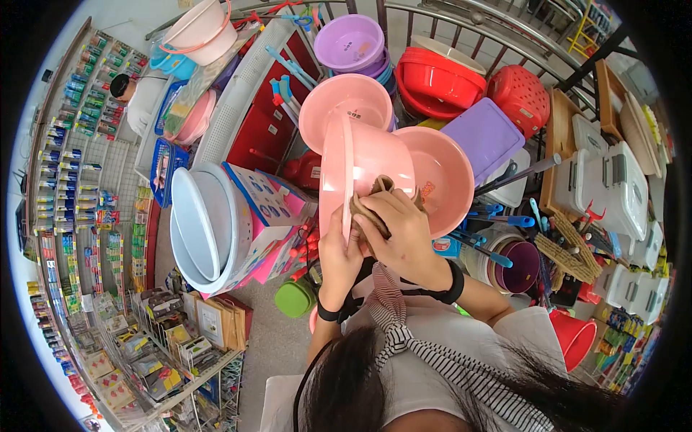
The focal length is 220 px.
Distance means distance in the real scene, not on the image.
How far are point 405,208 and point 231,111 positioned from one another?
929 millimetres

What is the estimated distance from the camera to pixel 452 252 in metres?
1.278

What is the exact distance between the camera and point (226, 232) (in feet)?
1.692

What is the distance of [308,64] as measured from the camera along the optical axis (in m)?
1.190

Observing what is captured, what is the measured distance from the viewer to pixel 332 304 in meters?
0.314

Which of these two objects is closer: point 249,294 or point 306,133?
point 306,133

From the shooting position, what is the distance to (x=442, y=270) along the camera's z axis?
254 mm

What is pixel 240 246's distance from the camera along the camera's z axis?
55.3 cm

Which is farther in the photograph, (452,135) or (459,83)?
(452,135)

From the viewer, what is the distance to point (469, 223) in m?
1.190

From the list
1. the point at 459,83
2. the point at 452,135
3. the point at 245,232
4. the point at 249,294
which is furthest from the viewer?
the point at 249,294

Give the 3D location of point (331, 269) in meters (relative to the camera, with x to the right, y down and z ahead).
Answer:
(-0.018, 0.080, 0.305)

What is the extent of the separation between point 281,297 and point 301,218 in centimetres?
60.6

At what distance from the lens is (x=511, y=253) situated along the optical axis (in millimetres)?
645

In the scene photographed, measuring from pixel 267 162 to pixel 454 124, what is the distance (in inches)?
37.89

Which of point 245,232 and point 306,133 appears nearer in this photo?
point 245,232

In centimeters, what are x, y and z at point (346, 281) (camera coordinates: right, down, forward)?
(0.4, 9.8, 30.8)

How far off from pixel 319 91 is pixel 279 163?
28.55 inches

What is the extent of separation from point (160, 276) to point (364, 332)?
2810mm

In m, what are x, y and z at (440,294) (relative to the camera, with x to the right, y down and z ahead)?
(0.129, 0.109, 0.260)

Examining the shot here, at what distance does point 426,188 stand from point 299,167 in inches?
36.43

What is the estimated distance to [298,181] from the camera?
1.427m

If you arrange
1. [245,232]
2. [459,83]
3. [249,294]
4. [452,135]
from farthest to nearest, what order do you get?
1. [249,294]
2. [452,135]
3. [459,83]
4. [245,232]
